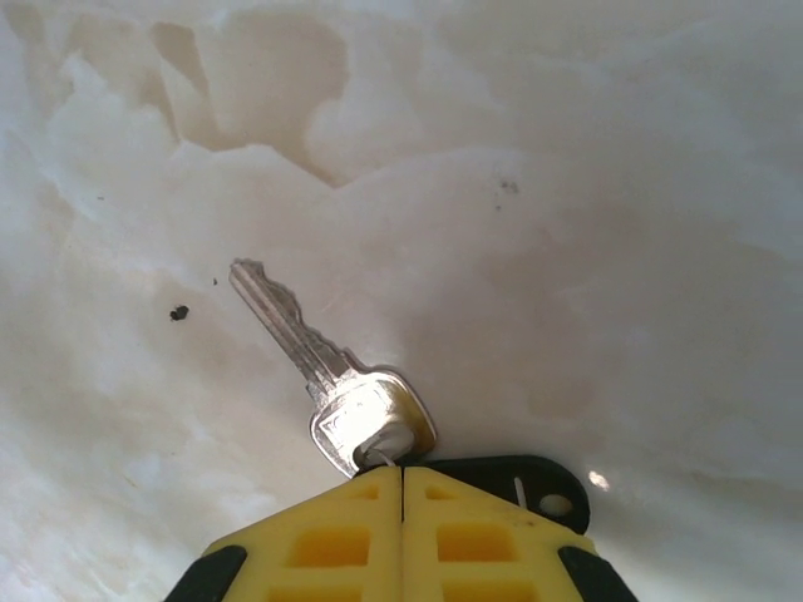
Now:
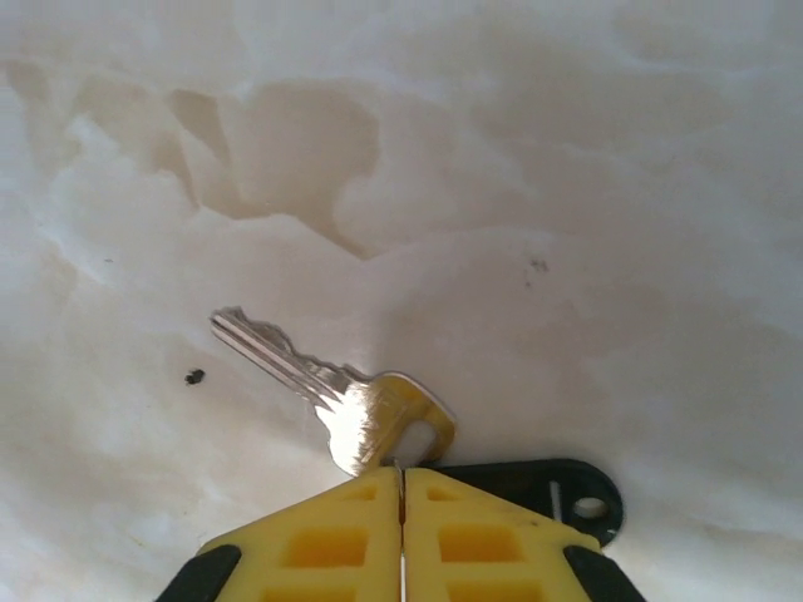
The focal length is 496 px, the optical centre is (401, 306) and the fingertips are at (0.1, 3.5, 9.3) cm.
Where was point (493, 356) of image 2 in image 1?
[466, 287]
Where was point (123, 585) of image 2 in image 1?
[119, 526]
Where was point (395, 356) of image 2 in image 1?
[369, 288]
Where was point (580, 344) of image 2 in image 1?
[554, 272]
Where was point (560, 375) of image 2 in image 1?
[534, 307]
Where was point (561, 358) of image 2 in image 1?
[535, 287]
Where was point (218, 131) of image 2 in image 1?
[197, 62]
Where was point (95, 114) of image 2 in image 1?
[86, 52]
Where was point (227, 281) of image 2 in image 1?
[209, 215]
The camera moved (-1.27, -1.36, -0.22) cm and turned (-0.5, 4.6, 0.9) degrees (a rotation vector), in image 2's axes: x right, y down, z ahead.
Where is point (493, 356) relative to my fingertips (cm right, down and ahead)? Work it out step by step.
Match in image 1: (466, 287)
Lens distortion: small
Corrected for the turn = (466, 287) rotated by (0.5, -4.6, -0.9) degrees = (426, 282)
Disparity in y = 282 - 356 = -74 px
Pixels from centre = 282 - 306 = -24 px
Depth = (focal length * move down - pixels from centre * move ahead) / disparity = (496 * (-1.36) - (-24) * (-0.22)) / (-74) = (-674.56 - 5.28) / (-74) = -679.84 / (-74) = 9.2 cm
Right of the camera = (x - centre x) * depth / focal length = (493 - 401) * 9.2 / 496 = 1.7 cm
Down from the camera = (y - centre y) * depth / focal length = (356 - 306) * 9.2 / 496 = 0.9 cm
Offset = (right, down, depth) - fingertips = (1.7, 0.9, 9.2) - (0.1, 3.5, 9.3) = (1.6, -2.6, -0.1) cm
If I closed now, would that point be between the fingertips? no
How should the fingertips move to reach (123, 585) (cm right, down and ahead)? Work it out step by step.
Match in image 1: (119, 526)
Lens distortion: small
Corrected for the turn = (119, 526) rotated by (0.5, -4.6, -0.9) degrees = (69, 537)
Disparity in x = 69 - 123 = -54 px
Pixels from centre = 69 - 401 = -332 px
Depth = (focal length * move right - pixels from centre * move ahead) / disparity = (496 * (-1.27) - (-332) * (-0.22)) / (-54) = (-629.92 - 73.04) / (-54) = -702.96 / (-54) = 13.0 cm
Right of the camera = (x - centre x) * depth / focal length = (123 - 401) * 13.0 / 496 = -7.3 cm
Down from the camera = (y - centre y) * depth / focal length = (585 - 306) * 13.0 / 496 = 7.3 cm
Offset = (right, down, depth) - fingertips = (-7.3, 7.3, 13.0) - (0.1, 3.5, 9.3) = (-7.4, 3.8, 3.7) cm
If I closed now, would that point be between the fingertips? no
